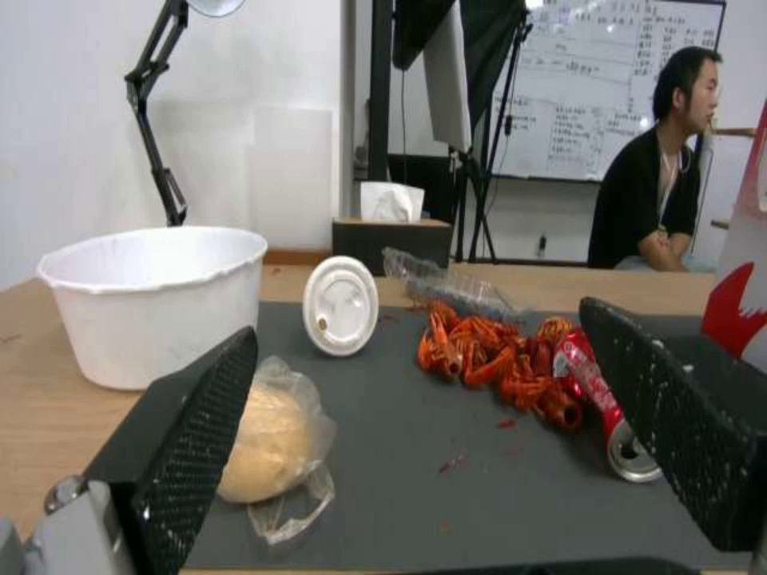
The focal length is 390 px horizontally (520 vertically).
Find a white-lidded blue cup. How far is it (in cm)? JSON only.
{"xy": [341, 303], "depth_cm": 45.4}
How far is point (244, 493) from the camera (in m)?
0.265
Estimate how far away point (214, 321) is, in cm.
40.4
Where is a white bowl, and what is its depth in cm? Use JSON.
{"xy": [153, 299], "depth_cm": 35.6}
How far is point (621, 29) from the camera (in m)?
2.419
